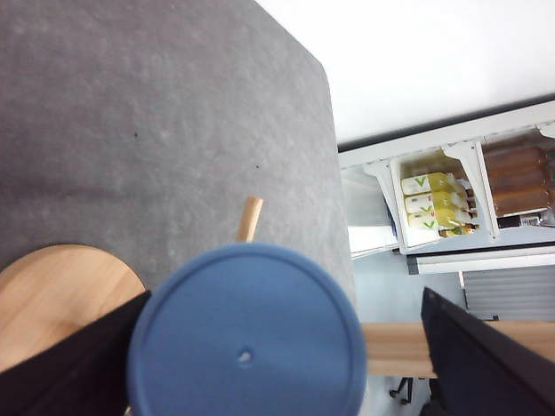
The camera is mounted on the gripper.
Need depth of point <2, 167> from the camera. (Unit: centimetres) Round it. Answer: From the lens, point <2, 167> is about 29cm away.
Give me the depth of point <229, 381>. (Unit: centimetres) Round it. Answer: From the lens, point <229, 381> is about 10cm away.
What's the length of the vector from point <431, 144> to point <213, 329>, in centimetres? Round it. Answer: The distance of point <431, 144> from point <213, 329> is about 155cm.
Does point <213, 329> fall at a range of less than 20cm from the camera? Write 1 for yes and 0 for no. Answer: 1
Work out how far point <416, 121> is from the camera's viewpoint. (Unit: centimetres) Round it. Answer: The distance between the lens and point <416, 121> is 147cm.
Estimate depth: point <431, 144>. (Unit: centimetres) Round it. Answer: Measured from the camera, point <431, 144> is 151cm away.
